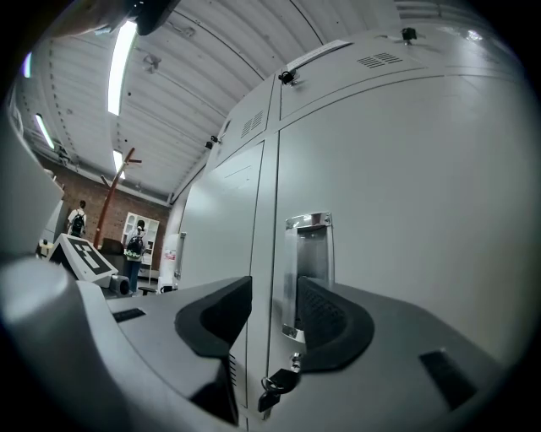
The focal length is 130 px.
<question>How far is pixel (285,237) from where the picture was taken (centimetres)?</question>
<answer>around 11.7 cm</answer>
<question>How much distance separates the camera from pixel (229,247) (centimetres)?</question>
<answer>around 16.4 cm</answer>
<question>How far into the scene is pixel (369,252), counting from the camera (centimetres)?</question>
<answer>around 7.0 cm</answer>
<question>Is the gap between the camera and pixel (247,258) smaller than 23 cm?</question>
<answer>yes</answer>
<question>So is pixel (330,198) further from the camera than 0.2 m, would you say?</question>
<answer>no</answer>
